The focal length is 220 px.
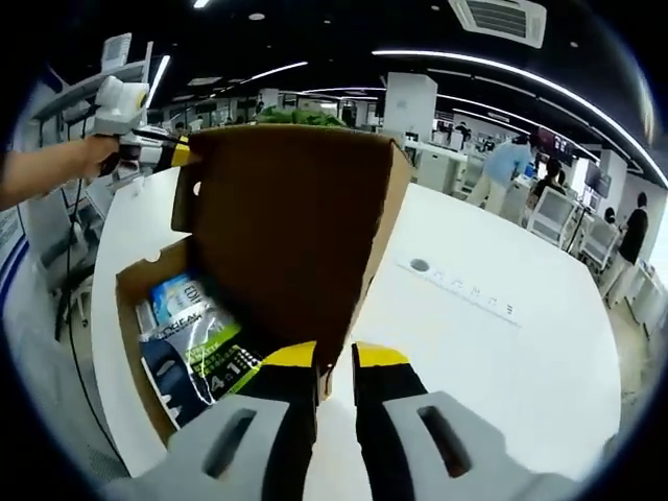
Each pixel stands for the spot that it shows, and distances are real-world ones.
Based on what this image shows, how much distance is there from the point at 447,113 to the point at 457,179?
3.601 metres

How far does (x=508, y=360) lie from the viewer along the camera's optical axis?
0.735ft

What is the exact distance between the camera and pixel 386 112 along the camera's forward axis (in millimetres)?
4798

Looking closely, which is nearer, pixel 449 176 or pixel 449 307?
pixel 449 307

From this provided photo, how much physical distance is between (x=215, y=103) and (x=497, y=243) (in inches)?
272.73

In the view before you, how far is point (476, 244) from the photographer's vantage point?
0.507m

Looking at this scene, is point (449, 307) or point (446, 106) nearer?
point (449, 307)

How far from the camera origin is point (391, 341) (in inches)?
10.73

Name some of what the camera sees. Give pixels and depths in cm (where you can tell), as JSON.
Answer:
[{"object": "white table", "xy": [501, 365], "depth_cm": 22.0}, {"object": "round socket", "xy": [418, 266], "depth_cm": 41.7}, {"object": "brown cardboard shoe box", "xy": [132, 336]}, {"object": "power strip", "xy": [470, 292], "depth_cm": 35.5}]

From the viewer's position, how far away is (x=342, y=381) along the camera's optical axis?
0.223 meters

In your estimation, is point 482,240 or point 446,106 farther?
point 446,106

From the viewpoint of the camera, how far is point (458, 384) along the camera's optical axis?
0.685ft

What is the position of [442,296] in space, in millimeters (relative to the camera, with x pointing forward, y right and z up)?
(347, 187, -88)

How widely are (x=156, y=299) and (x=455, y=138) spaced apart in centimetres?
555.4

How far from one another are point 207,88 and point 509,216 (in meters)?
7.367

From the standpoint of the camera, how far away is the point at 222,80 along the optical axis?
14.128 feet

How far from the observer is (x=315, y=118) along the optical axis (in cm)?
53.7

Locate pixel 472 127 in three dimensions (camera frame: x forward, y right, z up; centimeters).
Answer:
(451.7, 375.3, 325.9)
